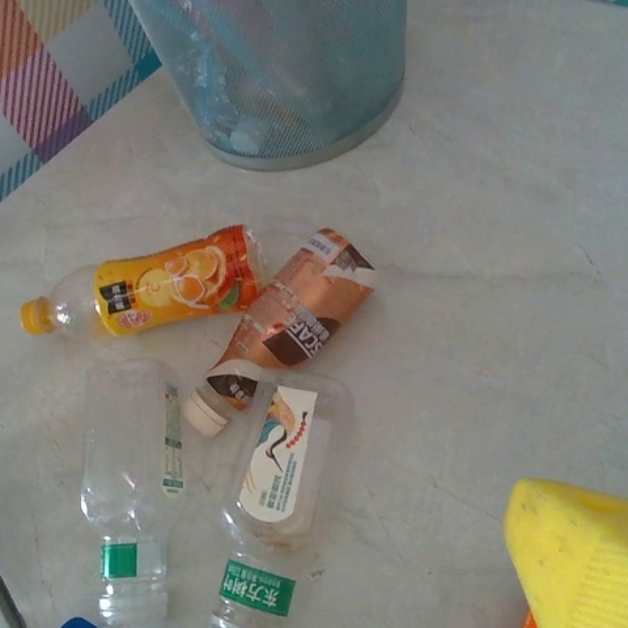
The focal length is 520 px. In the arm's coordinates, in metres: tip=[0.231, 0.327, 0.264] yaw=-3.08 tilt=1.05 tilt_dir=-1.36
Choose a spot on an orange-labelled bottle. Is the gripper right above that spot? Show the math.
Orange-labelled bottle: at (173, 281)
Where the gripper would land: (357, 600)
Error right in the image ≈ -0.104 m
Error up in the image ≈ 0.206 m
Image right, in the arm's axes = (cos(yaw), sin(yaw)) = (cos(-3.08), sin(-3.08)) = (-0.998, -0.062)
Image up, in the arm's axes = (-sin(yaw), cos(yaw)) = (0.062, -0.998)
Move = error right * image right + error up * image up = -0.104 * (-0.998, -0.062) + 0.206 * (0.062, -0.998) = (0.117, -0.199) m
New position = tip + move = (0.231, 0.327) + (0.117, -0.199) = (0.348, 0.128) m
Distance to move = sqrt(0.117^2 + (-0.199)^2) = 0.231 m
Lined up (within 0.02 m)? 0.231 >= 0.02, so no
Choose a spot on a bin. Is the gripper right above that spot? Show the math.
Bin: at (276, 66)
Where the gripper would land: (357, 600)
Error right in the image ≈ -0.006 m
Error up in the image ≈ 0.328 m
Image right, in the arm's axes = (cos(yaw), sin(yaw)) = (cos(-3.08), sin(-3.08)) = (-0.998, -0.062)
Image up, in the arm's axes = (-sin(yaw), cos(yaw)) = (0.062, -0.998)
Move = error right * image right + error up * image up = -0.006 * (-0.998, -0.062) + 0.328 * (0.062, -0.998) = (0.026, -0.327) m
New position = tip + move = (0.231, 0.327) + (0.026, -0.327) = (0.257, 0.000) m
Distance to move = sqrt(0.026^2 + (-0.327)^2) = 0.328 m
Lined up (within 0.02 m)? 0.328 >= 0.02, so no
